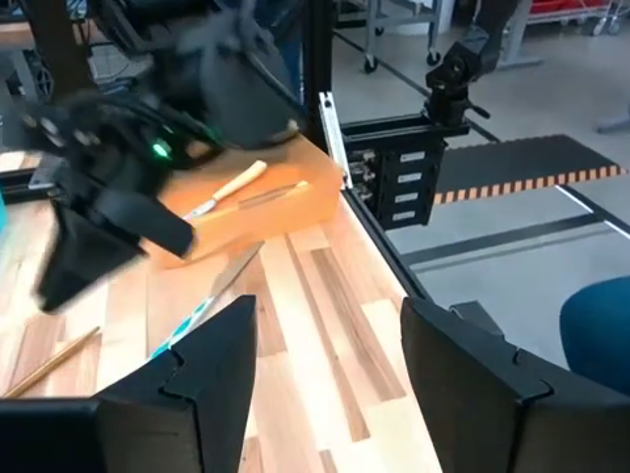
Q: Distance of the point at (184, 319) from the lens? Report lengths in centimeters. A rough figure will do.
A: 43
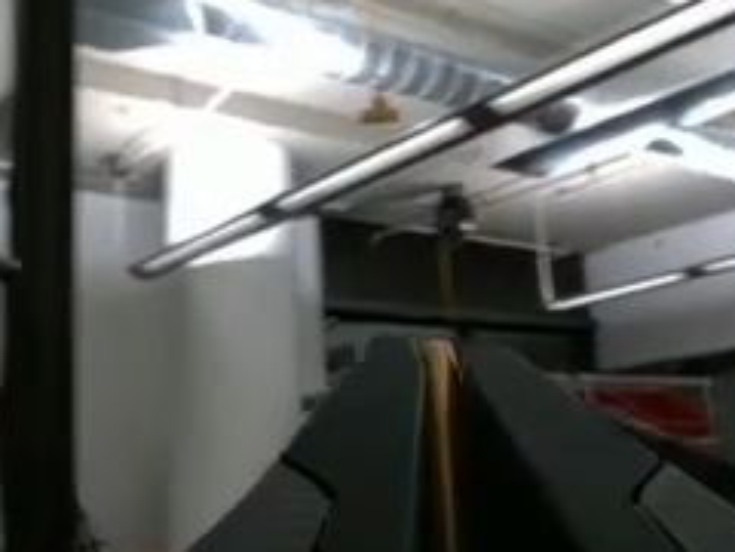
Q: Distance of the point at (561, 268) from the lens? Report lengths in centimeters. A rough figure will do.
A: 632
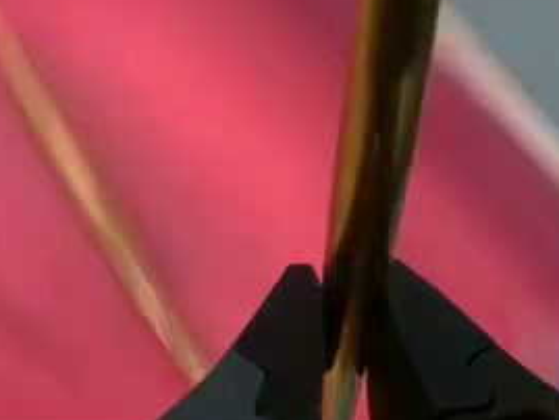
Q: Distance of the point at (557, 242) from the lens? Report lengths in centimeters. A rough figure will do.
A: 23
